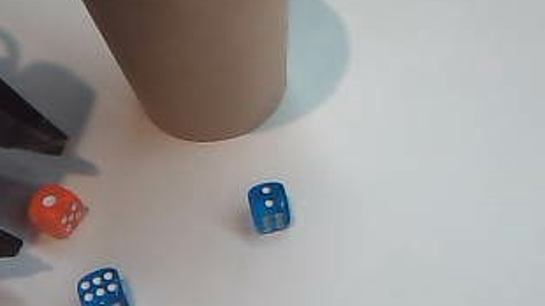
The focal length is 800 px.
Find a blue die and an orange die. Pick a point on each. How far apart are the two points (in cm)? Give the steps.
Blue die: pixel (269, 204), depth ≈ 24.3 cm
Orange die: pixel (58, 210), depth ≈ 24.8 cm
Difference across the image ≈ 6.6 cm
Depth difference = 24.8 - 24.3 = 0.5 cm
Straight-line distance = sqrt(difference across the image^2 + depth difference^2) = sqrt(6.6^2 + 0.5^2) = 6.6 cm
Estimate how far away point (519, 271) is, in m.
0.240
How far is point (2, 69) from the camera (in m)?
0.298
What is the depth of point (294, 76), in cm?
29.2
